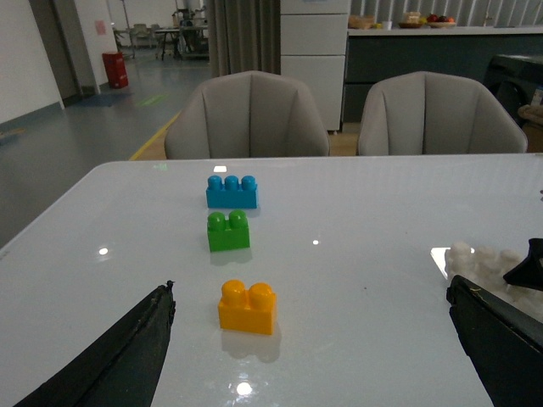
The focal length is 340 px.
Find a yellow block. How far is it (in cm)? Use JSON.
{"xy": [247, 308], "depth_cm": 38.2}
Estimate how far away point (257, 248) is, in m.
0.55
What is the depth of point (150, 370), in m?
0.08
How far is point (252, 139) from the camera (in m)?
1.06
